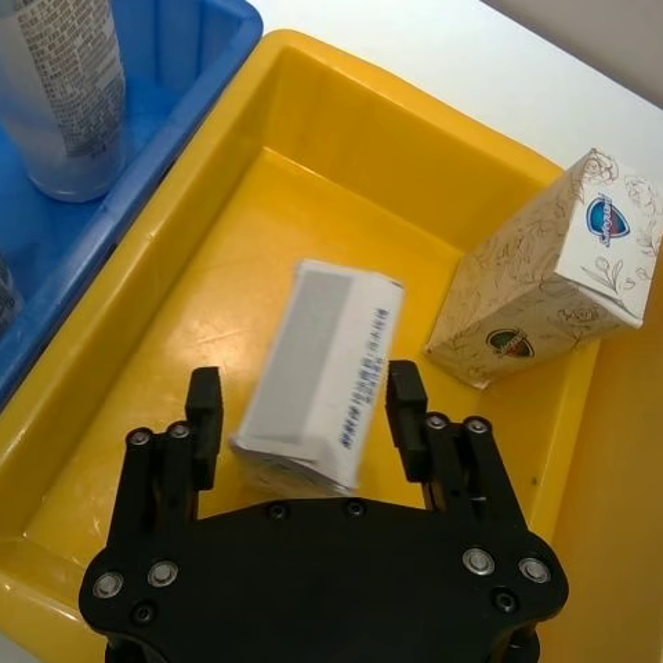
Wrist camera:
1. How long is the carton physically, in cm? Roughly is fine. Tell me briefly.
close to 11 centimeters
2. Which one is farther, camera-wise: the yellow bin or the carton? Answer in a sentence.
It's the yellow bin.
